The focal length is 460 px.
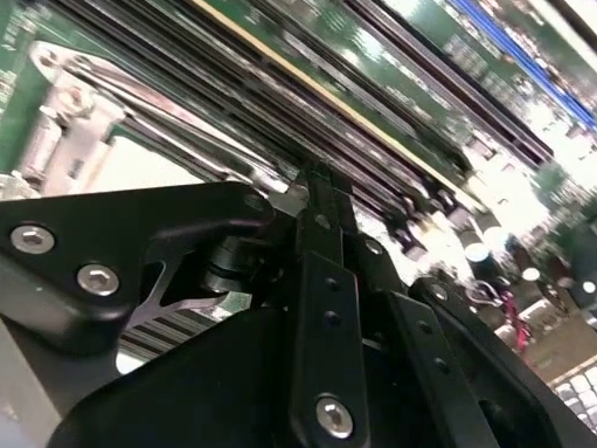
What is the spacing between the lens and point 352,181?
0.539 feet

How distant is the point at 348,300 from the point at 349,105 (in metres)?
0.08

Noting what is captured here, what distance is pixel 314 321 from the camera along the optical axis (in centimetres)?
8.2

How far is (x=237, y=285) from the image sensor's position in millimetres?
112

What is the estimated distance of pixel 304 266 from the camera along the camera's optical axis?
95 millimetres

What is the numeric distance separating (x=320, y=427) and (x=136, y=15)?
0.12 metres

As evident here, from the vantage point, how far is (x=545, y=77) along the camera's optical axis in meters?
0.13

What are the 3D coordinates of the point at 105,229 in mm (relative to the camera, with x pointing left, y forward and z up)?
(34, 82, -1)

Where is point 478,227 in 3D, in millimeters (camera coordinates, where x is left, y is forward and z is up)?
(-68, 177, -1)

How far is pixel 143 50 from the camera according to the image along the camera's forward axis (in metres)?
0.13

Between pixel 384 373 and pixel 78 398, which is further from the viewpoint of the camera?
pixel 384 373

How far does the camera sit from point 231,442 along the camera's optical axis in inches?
2.47

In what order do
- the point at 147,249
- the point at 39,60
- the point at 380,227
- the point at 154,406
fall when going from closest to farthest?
the point at 154,406
the point at 147,249
the point at 39,60
the point at 380,227

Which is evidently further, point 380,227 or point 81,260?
point 380,227

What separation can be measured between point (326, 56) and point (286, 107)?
2.0 centimetres

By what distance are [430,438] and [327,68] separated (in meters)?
0.11

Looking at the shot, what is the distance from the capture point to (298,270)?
9.6 cm

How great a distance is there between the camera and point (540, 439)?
3.43 inches

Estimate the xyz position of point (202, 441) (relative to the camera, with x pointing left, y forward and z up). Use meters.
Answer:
(0.013, 0.061, -0.029)

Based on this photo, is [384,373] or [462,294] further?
[462,294]

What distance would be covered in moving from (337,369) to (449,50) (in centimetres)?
10.7

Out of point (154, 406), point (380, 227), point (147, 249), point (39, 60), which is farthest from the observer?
point (380, 227)

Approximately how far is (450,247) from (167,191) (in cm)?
12.5
